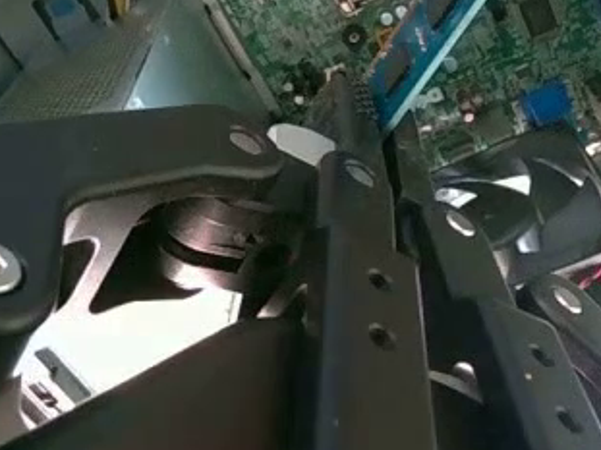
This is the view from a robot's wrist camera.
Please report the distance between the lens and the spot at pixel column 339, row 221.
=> 4.2 in
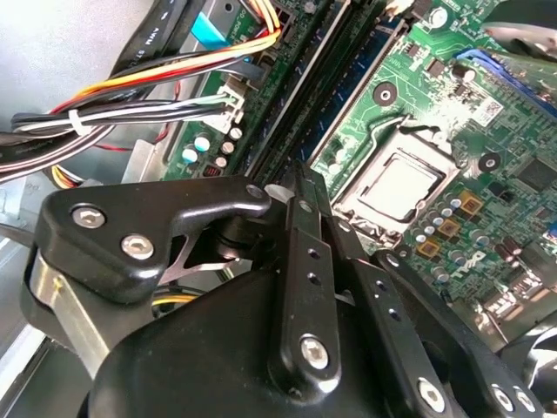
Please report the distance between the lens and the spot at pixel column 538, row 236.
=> 8.5 in
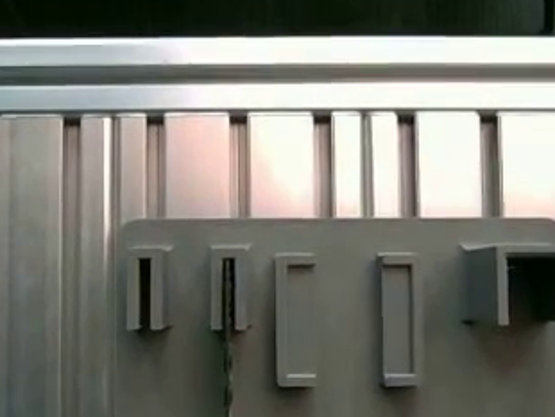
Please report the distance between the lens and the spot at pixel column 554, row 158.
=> 13.6 in
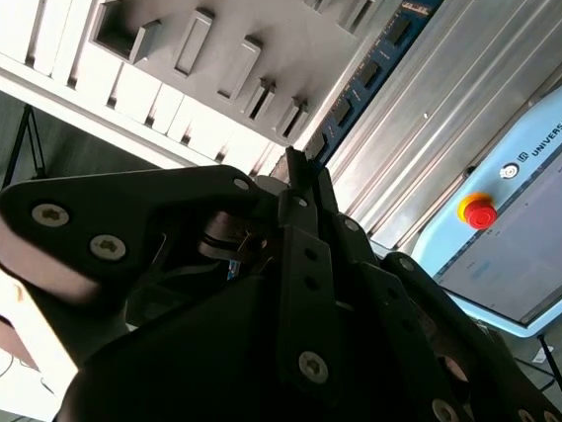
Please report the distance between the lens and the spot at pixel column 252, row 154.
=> 16.2 in
